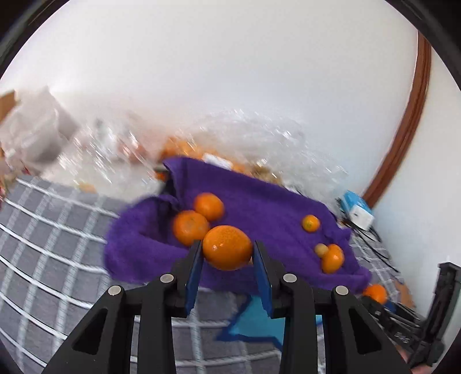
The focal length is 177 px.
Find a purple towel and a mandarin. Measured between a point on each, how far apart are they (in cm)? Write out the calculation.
Purple towel: at (259, 201), depth ≈ 33.3 cm
Mandarin: at (227, 248), depth ≈ 10.4 cm
Offset across the image ≈ 6.4 cm
Depth offset = 33.3 - 10.4 = 22.9 cm
Straight-line distance = √(offset across the image² + depth offset²) = √(6.4² + 22.9²) = 23.8 cm
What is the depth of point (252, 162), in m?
0.408
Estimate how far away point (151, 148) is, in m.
0.270
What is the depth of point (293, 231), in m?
0.290
